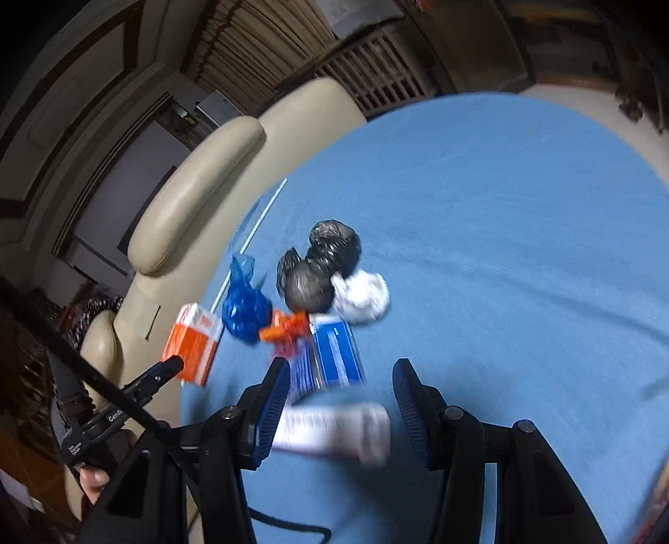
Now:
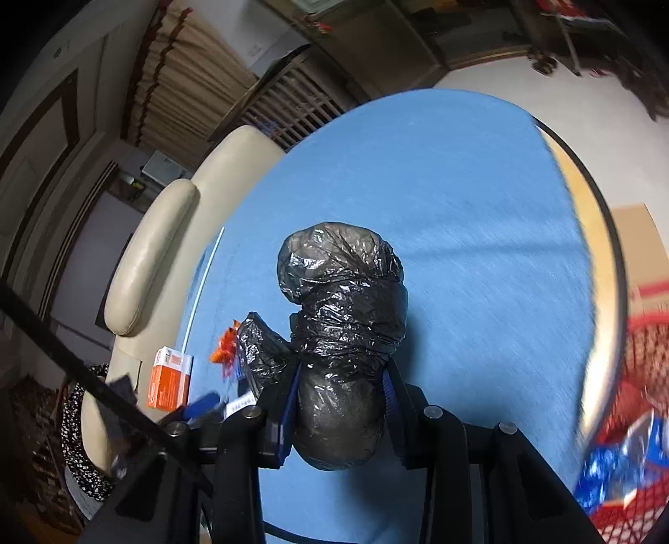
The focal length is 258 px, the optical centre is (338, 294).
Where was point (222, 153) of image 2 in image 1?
[298, 100]
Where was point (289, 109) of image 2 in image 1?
[367, 75]
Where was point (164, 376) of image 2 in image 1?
[187, 338]
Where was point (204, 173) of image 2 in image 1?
[273, 116]
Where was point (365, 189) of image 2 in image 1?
[508, 192]
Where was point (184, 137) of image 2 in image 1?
[248, 82]
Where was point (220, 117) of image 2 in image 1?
[290, 70]
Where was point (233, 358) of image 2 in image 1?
[291, 346]
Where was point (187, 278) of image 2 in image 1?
[232, 224]
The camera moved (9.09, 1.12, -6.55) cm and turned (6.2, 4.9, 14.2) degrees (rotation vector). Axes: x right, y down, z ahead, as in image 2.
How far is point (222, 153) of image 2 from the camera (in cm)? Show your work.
Same point in image 1: (298, 100)
Lens distortion: too large to triangulate
Estimated depth ≈ 73.8 cm
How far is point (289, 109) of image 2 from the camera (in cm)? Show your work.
Same point in image 1: (367, 75)
Lens distortion: too large to triangulate
Estimated depth ≈ 165.3 cm
